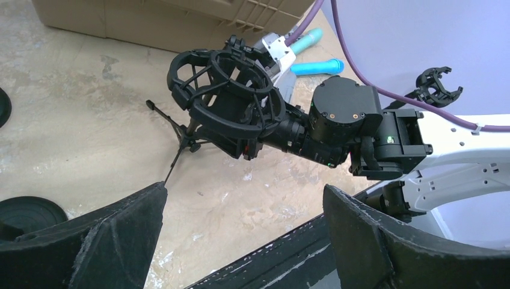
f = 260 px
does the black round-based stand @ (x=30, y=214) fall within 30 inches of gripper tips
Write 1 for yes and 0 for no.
1
